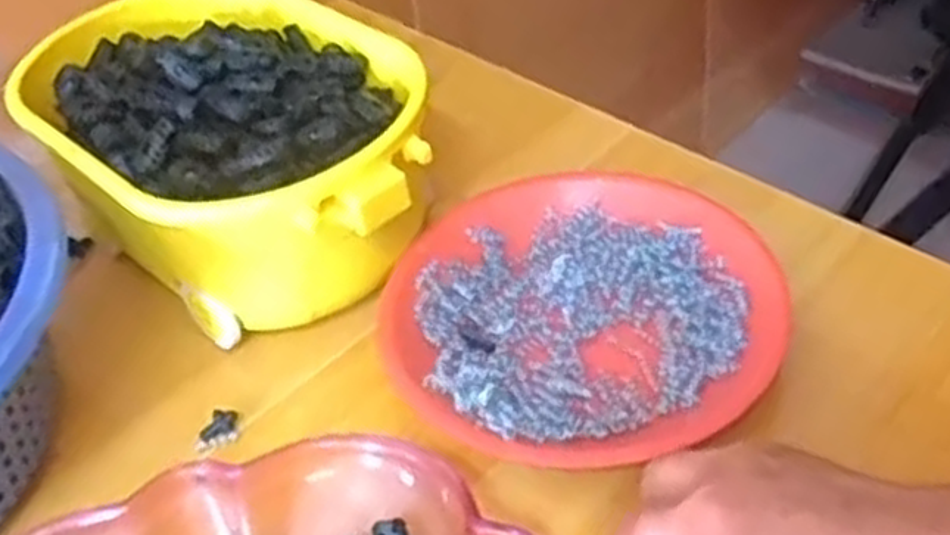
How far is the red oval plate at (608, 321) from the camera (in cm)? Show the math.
Opposite edges: (377, 321), (789, 321)
Actual size: about 20.8 cm
Size in pixels = 789 - 377 = 412 px
Focal length: about 1030 px
Distance from the camera = focal length * actual size / size in pixels = 1030 * 20.8 / 412 = 52.0 cm
